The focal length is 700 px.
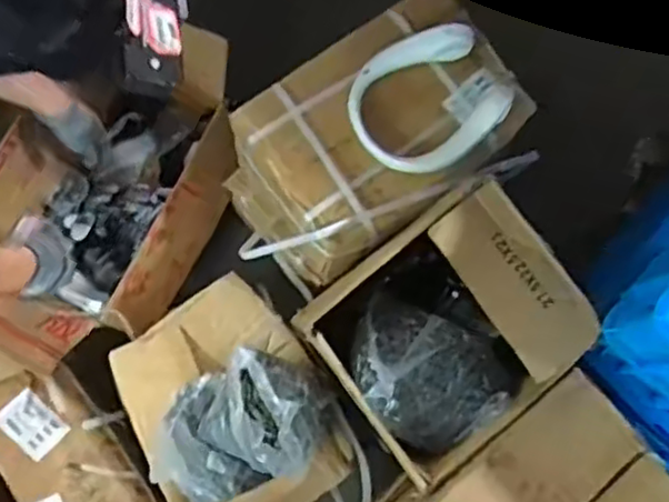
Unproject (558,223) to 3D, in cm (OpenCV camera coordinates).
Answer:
(34.8, -4.2, 108.7)

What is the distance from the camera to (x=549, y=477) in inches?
31.21

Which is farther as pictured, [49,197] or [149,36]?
[49,197]

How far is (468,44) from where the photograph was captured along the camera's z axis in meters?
0.871

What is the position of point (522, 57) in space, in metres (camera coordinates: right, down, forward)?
(0.299, -0.308, 1.113)

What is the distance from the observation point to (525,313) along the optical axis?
2.602 ft

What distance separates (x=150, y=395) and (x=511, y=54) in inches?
29.88

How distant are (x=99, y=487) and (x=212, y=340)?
0.790 ft

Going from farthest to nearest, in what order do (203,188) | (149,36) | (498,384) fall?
(203,188) → (498,384) → (149,36)

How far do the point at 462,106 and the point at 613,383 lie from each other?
412mm

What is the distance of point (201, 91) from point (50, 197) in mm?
310

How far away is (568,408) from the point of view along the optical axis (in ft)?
2.626

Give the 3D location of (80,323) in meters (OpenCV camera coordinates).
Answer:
(-0.354, 0.101, 0.975)

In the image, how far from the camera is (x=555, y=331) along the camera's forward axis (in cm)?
79.1

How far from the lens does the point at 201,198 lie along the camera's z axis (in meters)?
1.062

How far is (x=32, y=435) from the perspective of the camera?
35.33 inches

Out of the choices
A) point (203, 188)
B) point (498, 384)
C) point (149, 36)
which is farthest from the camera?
point (203, 188)

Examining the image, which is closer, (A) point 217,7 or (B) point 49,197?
(B) point 49,197

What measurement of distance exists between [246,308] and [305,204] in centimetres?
20.3

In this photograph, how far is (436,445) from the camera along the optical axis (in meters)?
0.827

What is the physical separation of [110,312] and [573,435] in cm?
63.5

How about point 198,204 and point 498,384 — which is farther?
point 198,204

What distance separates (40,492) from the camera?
87.4cm
